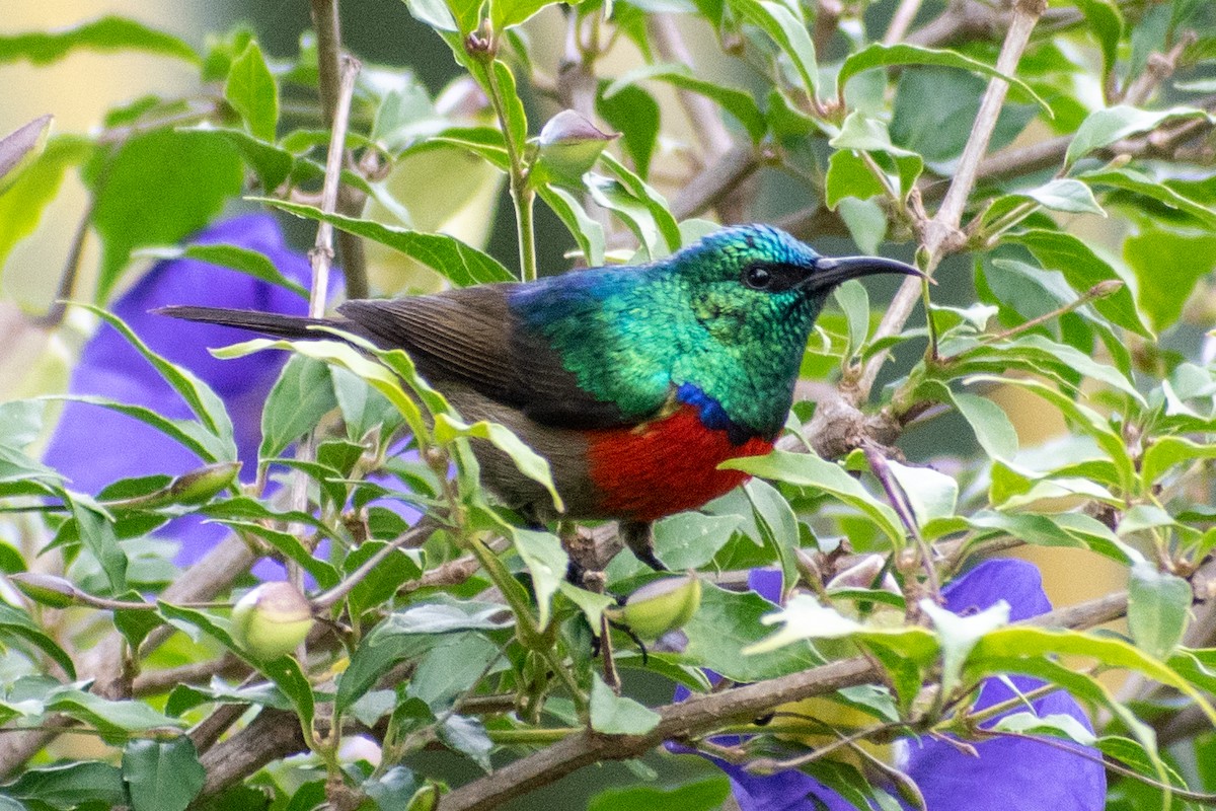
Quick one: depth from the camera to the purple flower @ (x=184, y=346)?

41.5 centimetres

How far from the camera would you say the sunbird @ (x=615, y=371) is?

33.3 centimetres

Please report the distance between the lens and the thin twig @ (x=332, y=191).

32.7 centimetres

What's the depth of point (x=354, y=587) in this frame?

29.0 centimetres

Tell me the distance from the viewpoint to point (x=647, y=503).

32.4 centimetres

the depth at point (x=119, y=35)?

41.1 centimetres

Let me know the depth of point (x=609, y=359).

33.4 centimetres

